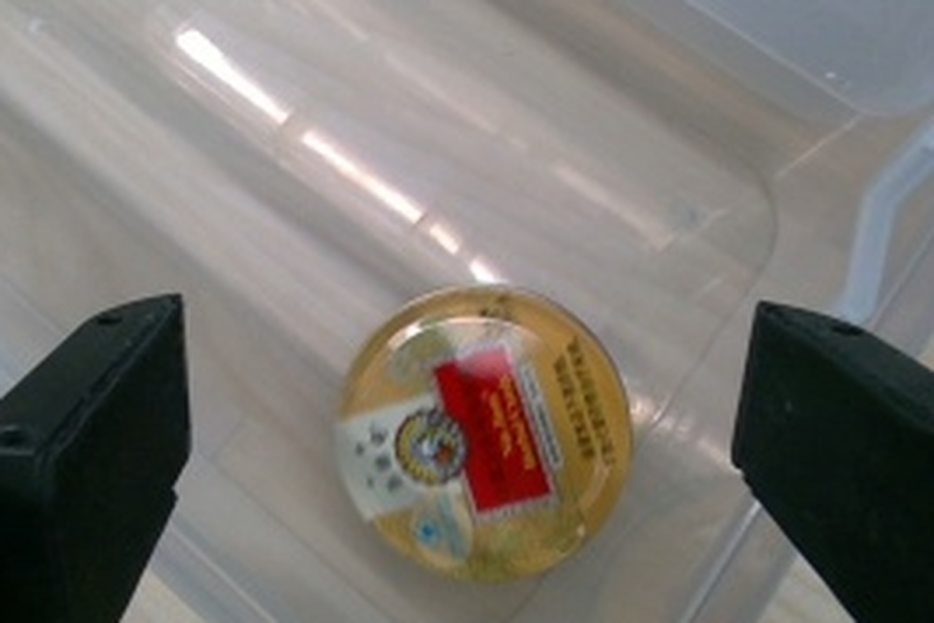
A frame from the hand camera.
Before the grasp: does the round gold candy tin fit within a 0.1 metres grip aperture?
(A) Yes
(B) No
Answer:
A
